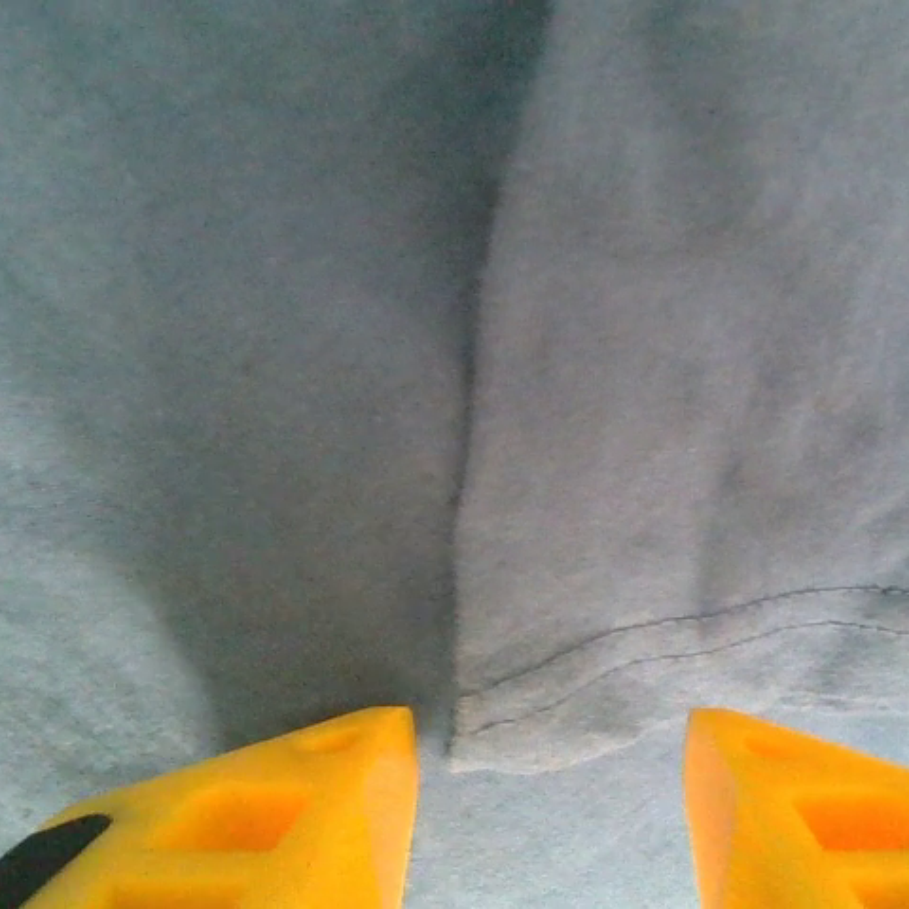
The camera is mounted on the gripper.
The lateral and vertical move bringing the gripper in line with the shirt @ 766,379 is 3 cm right and 4 cm up.
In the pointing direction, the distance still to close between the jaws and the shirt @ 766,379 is 2 cm.
